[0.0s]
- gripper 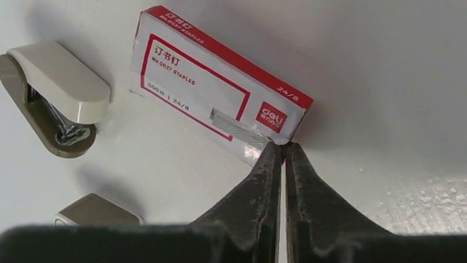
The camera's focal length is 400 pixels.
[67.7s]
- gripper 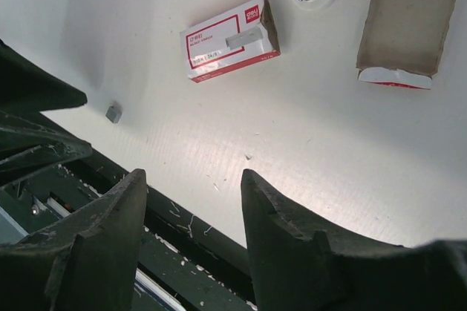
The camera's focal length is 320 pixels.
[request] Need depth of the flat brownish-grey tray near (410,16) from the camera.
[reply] about 17.6 cm
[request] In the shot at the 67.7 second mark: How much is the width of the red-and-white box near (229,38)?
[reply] about 3.9 cm
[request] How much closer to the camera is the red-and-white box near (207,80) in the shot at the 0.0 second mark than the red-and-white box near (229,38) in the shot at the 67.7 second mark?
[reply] 6.8 cm
